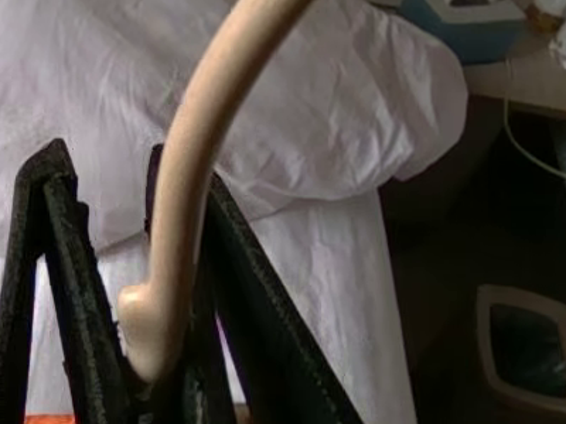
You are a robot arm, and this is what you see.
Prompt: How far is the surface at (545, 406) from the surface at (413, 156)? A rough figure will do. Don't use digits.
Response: Five hundred two millimetres.

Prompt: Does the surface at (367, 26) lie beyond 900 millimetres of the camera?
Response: Yes.

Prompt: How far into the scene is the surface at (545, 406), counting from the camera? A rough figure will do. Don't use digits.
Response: One thousand four hundred thirty-six millimetres.

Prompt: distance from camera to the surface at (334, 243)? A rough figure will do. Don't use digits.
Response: One thousand one hundred eighteen millimetres.

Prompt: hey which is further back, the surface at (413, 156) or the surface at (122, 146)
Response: The surface at (413, 156).

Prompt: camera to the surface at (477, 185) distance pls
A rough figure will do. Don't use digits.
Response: One thousand nine hundred eighty-nine millimetres.

